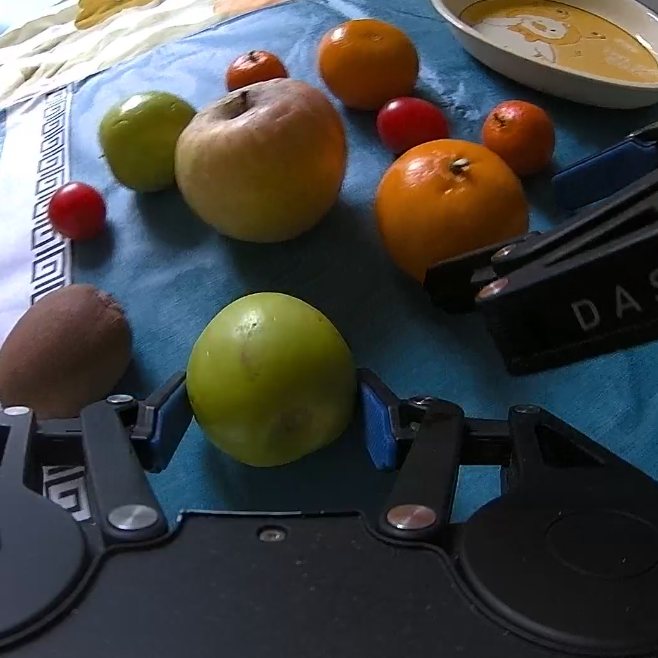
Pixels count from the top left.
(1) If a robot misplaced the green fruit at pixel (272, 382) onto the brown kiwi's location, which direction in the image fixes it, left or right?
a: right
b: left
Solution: a: right
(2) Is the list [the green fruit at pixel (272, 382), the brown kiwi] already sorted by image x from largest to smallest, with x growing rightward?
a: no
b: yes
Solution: b: yes
